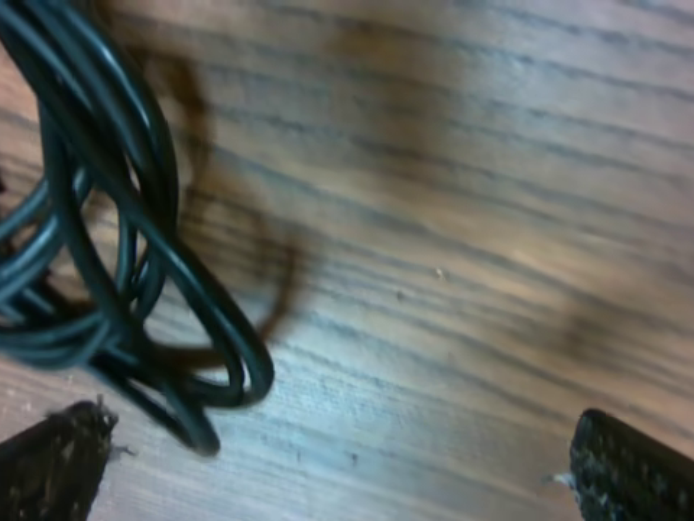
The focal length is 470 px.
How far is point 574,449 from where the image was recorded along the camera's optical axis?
0.316 feet

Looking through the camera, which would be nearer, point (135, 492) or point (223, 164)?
point (223, 164)

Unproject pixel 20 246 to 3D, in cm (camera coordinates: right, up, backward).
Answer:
(-7.7, 0.3, -11.0)

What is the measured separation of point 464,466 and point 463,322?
0.044 meters

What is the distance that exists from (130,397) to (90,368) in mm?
13

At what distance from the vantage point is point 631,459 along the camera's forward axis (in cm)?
7.8

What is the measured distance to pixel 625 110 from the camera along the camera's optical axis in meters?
0.094

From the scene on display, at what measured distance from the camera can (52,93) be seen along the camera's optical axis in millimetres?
89

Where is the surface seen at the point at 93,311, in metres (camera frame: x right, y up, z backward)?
(-0.063, -0.013, -0.116)

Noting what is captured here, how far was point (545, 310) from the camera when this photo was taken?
0.364 feet

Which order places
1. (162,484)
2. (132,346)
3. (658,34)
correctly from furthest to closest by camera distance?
(162,484) → (132,346) → (658,34)

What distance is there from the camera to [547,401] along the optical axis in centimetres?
11.9

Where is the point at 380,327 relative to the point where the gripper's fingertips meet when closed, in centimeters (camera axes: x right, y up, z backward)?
(0.9, 1.8, -2.2)

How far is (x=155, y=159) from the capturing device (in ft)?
0.314

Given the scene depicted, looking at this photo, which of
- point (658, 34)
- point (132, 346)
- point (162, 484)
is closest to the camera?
point (658, 34)

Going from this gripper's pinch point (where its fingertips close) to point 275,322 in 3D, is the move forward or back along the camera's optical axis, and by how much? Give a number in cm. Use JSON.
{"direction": "forward", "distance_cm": 2.4}

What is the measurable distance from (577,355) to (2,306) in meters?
0.143

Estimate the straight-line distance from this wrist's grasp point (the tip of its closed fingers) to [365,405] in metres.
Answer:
0.031

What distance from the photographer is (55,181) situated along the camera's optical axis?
0.097 m

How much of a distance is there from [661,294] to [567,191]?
3.4 cm

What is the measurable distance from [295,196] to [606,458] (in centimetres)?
8.1

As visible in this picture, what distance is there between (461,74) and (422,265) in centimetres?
4.2

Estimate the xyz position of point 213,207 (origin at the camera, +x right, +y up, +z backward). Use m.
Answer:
(-0.032, 0.012, -0.110)

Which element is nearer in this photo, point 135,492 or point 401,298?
point 401,298

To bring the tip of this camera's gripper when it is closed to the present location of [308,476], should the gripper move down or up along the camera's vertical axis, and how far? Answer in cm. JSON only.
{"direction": "down", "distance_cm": 2.8}

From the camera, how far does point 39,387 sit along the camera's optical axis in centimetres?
13.5

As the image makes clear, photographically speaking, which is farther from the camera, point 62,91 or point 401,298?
point 401,298
